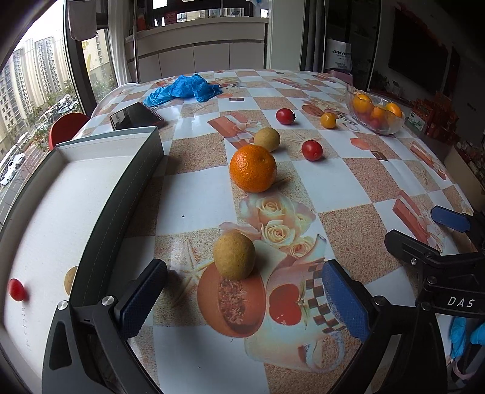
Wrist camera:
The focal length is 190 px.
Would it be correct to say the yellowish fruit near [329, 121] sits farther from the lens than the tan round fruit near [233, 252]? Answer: Yes.
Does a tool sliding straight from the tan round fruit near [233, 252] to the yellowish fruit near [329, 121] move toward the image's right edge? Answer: Yes.
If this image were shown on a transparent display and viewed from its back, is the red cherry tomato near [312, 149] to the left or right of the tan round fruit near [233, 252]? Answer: Left.
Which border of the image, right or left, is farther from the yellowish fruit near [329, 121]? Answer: Left.
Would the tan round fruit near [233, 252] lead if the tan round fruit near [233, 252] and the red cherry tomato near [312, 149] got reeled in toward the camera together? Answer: Yes.
